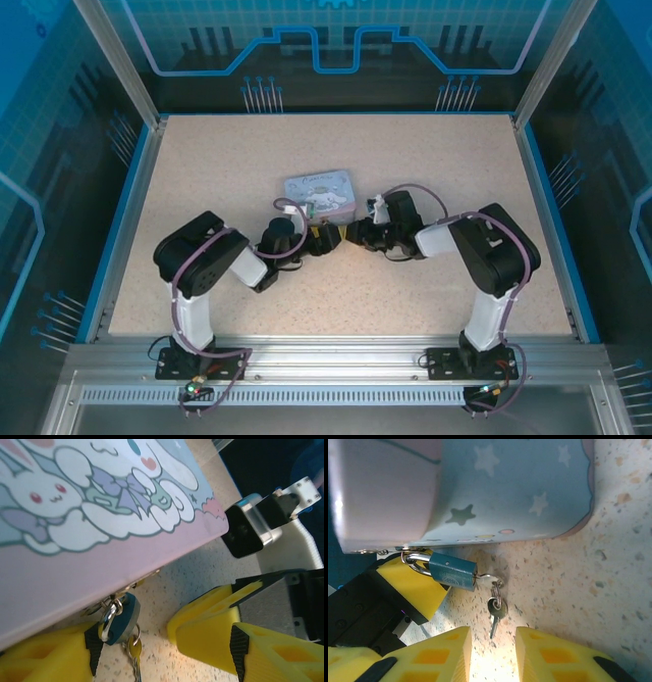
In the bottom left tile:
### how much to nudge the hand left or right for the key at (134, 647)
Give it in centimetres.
left 1.9 cm

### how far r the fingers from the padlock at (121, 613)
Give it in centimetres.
2.8 cm

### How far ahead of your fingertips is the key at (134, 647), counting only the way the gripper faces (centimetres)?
1.7 cm

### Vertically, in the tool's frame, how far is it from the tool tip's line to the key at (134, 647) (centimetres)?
down 3.2 cm

